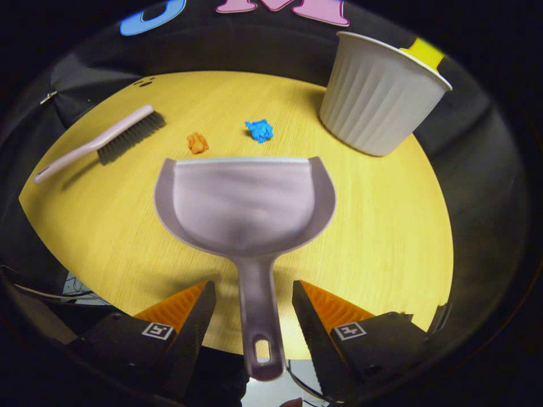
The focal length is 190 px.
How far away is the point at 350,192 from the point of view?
0.26m

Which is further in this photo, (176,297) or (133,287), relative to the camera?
(133,287)

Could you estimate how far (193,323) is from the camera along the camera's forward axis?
0.08m

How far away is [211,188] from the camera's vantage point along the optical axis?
212mm

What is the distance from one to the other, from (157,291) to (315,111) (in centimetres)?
47.3

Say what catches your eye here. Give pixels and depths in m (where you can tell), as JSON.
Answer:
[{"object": "blue scrap", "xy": [259, 130], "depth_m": 0.267}, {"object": "ribbed grey garbage bin", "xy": [378, 93], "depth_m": 0.183}, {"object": "grey dustpan", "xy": [245, 198], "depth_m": 0.215}, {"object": "orange scrap", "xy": [197, 142], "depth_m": 0.247}, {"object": "small broom", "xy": [100, 141]}, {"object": "yellow wooden desktop", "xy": [389, 226], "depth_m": 0.240}]

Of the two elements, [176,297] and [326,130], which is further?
[326,130]

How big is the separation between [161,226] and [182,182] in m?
0.07

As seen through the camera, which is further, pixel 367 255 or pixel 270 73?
pixel 270 73

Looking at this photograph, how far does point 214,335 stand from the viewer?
14.0 centimetres

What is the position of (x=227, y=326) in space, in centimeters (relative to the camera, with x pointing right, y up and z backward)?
(-4.4, -15.1, -14.9)

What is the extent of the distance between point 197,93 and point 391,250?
21.87 inches

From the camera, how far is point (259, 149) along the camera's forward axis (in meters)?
0.27

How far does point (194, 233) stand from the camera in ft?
0.60

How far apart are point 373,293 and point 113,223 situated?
1.222ft

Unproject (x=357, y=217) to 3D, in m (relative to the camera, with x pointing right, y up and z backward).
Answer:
(0.124, -0.022, -0.239)

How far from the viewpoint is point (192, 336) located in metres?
0.07

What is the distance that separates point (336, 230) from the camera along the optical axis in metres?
0.22
